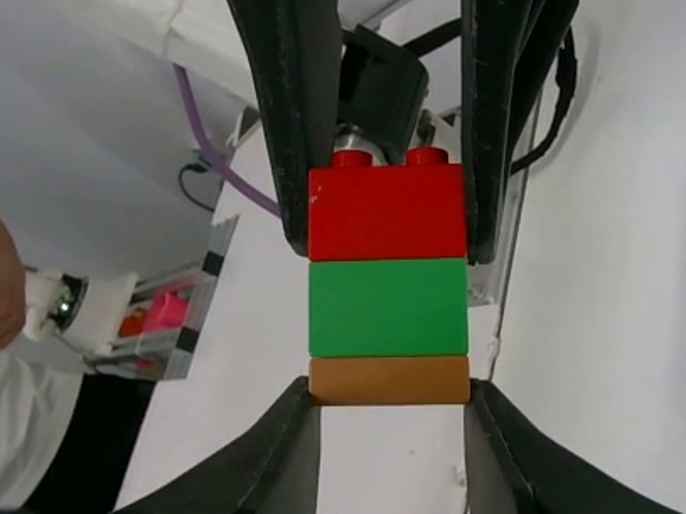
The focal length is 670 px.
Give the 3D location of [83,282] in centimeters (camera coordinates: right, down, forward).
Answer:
(-41.7, 4.2, 111.0)

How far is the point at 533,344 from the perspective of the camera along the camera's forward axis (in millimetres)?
427

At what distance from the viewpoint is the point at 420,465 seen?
1.500 feet

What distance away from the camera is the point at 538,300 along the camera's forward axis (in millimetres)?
441

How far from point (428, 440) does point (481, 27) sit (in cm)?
38.1

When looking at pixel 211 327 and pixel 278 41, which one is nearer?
pixel 278 41

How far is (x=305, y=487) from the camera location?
11.5 cm

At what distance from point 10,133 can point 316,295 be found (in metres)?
1.436

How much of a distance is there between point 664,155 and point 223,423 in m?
0.518

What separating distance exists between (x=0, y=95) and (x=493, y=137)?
1356 millimetres

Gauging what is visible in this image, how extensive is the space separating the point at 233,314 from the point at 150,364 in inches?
10.14

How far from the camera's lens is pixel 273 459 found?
0.096 meters

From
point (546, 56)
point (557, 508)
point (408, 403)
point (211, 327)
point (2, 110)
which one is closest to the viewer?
point (557, 508)

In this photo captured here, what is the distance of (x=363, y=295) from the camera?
13.2 centimetres

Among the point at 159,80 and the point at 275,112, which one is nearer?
the point at 275,112

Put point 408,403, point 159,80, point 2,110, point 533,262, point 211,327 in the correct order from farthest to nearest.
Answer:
point 2,110
point 159,80
point 211,327
point 533,262
point 408,403

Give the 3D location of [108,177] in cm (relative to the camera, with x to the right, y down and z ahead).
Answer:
(-51.1, -17.2, 152.0)

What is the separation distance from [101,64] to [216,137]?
235 millimetres

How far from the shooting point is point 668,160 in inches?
15.87

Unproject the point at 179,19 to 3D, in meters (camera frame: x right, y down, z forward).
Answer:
(-0.093, -0.137, 0.400)

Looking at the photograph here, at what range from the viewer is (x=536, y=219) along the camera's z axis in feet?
1.557

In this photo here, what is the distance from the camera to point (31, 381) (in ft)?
3.582

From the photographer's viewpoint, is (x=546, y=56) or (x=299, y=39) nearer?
(x=299, y=39)
